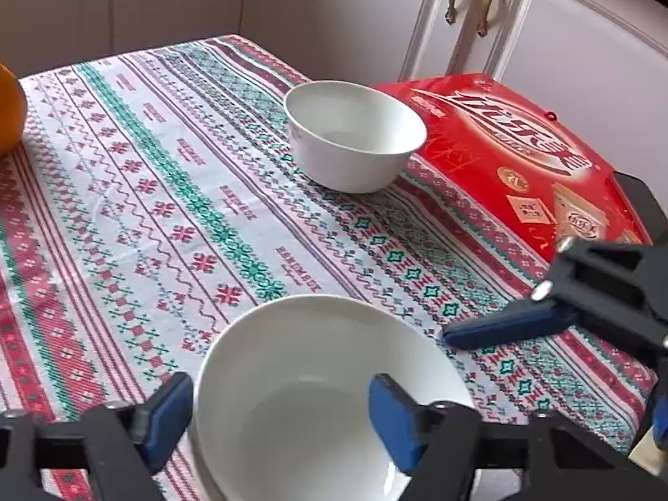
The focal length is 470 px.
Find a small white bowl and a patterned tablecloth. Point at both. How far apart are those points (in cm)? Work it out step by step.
Small white bowl: pixel (354, 135), depth ~ 38.2 cm
Patterned tablecloth: pixel (138, 228), depth ~ 29.8 cm
Offset in the image plane ~ 17.9 cm
Depth offset = 38.2 - 29.8 = 8.4 cm
Straight-line distance = sqrt(offset in the image plane**2 + depth offset**2) = sqrt(17.9**2 + 8.4**2) = 19.8 cm
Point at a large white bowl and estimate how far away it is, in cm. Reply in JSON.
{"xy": [319, 390], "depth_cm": 18.4}
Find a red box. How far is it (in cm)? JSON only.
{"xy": [525, 153], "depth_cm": 48.4}
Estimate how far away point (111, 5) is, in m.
0.881
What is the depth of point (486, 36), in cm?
69.2
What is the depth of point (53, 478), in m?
0.183
